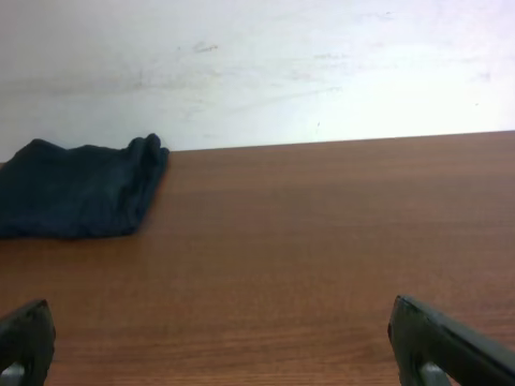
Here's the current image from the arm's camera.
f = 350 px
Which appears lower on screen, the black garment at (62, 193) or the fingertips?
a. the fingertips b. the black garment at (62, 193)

a

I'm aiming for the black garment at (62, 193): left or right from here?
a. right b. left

b

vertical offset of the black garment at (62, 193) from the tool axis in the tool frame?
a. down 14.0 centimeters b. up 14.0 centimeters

a

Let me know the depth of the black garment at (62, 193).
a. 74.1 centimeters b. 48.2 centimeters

b

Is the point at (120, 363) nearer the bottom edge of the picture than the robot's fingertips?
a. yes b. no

a

